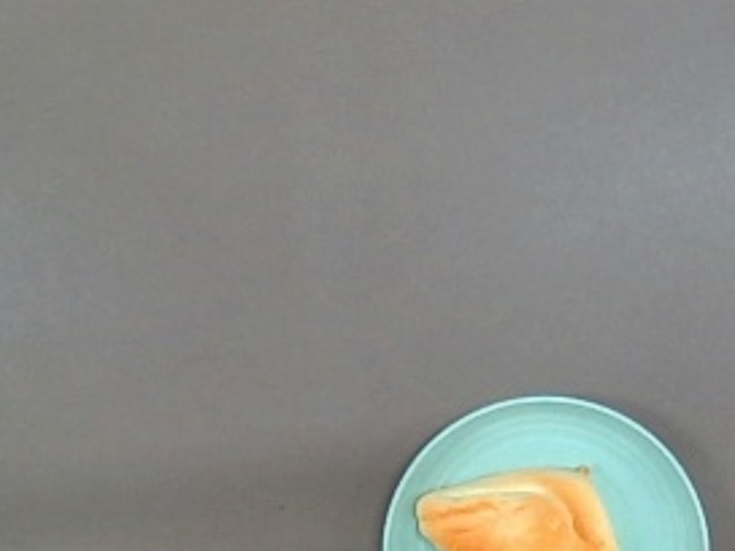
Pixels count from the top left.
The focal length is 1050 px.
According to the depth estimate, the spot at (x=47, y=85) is 69 centimetres from the camera.
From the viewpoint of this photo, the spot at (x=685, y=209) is 62 centimetres away.
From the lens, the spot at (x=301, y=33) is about 67 centimetres away.
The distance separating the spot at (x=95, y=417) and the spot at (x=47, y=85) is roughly 21 centimetres.
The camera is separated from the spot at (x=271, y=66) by 67 centimetres.
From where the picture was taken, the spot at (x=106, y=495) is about 68 centimetres away.
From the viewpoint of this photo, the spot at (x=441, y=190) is 65 centimetres away.
